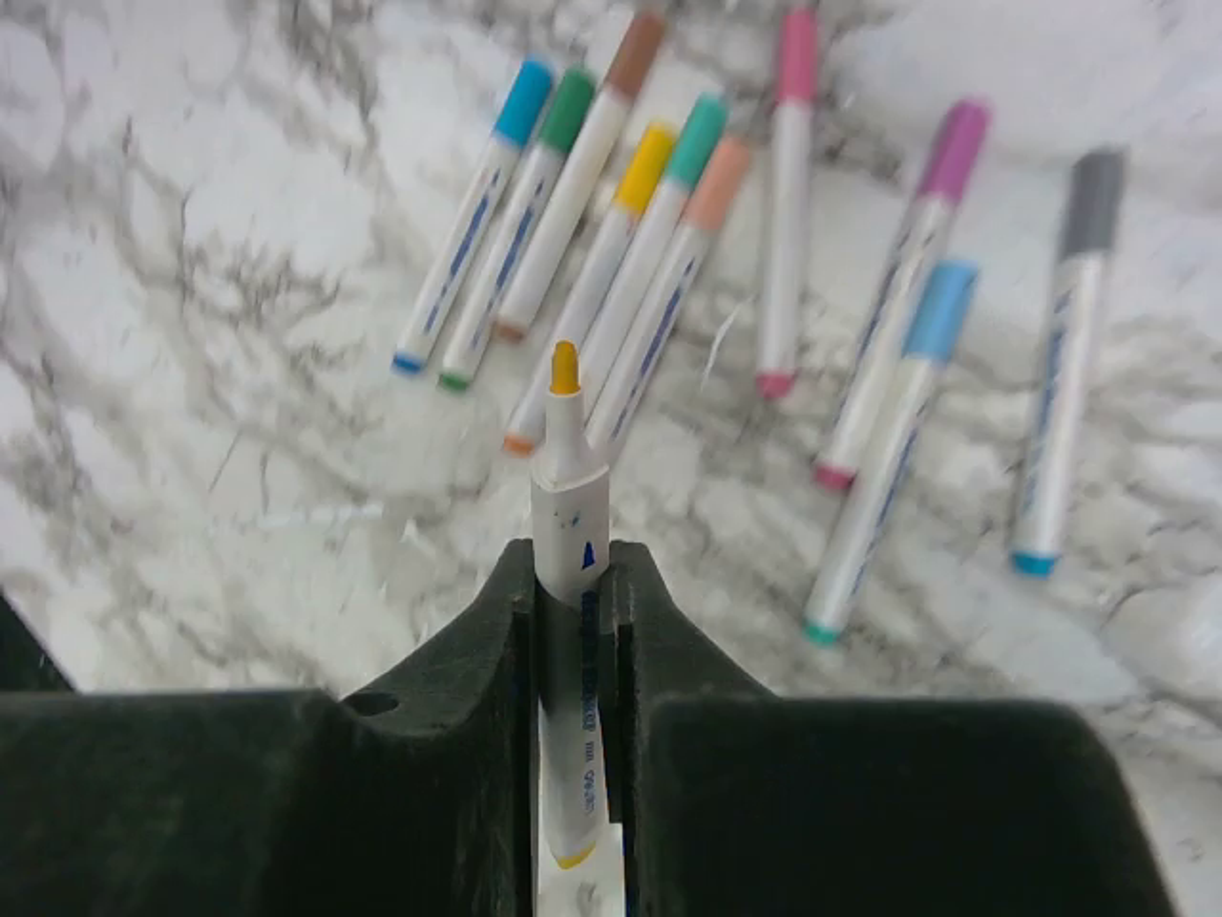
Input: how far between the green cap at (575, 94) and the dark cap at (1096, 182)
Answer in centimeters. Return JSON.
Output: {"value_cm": 16.7}
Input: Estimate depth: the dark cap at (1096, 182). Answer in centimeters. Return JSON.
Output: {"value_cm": 21.3}
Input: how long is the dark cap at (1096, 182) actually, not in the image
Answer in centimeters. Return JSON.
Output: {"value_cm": 3.0}
